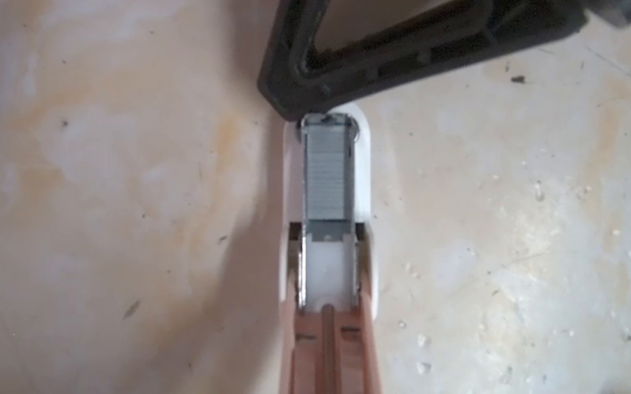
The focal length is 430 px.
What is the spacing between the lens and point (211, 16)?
0.468 ft

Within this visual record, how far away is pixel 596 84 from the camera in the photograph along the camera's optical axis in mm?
152

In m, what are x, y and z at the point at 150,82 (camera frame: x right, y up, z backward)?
(-0.052, 0.034, -0.140)

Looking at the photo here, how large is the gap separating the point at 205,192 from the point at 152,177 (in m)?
0.017

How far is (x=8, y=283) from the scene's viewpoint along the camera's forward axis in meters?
0.135

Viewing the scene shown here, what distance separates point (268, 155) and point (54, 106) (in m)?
0.067

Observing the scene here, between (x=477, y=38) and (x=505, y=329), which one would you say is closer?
(x=477, y=38)

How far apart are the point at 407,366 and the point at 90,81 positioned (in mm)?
133

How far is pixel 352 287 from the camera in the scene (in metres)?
0.119

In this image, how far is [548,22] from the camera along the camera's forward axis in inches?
3.28

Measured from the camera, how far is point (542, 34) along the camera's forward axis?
0.085m

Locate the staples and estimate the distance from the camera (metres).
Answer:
(328, 175), 0.127 metres

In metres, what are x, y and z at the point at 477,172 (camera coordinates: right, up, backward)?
(0.056, 0.008, -0.147)

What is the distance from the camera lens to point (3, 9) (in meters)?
0.138

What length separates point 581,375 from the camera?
147 millimetres

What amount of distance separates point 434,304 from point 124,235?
0.337 feet
